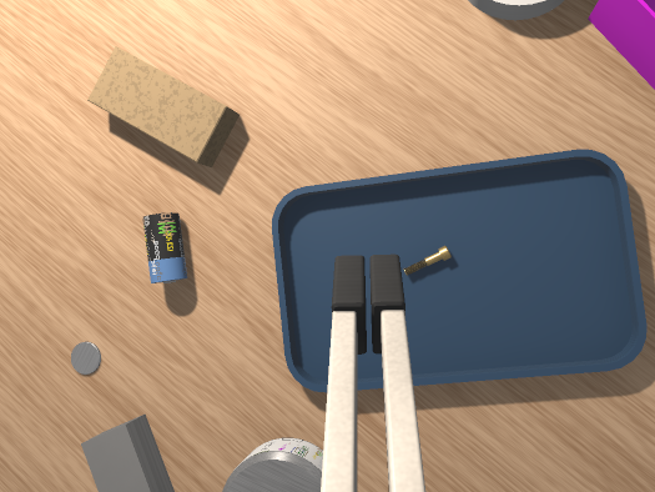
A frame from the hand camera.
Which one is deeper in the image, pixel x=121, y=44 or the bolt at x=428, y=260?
pixel x=121, y=44
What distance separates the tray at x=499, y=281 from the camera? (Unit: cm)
36.8 cm
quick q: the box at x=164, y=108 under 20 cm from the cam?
nope
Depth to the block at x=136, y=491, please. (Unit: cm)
40.5 cm
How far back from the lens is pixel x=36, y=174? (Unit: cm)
45.6 cm
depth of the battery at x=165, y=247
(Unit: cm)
40.3 cm
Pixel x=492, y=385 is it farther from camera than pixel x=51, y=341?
nope
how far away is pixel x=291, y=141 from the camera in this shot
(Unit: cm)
40.7 cm
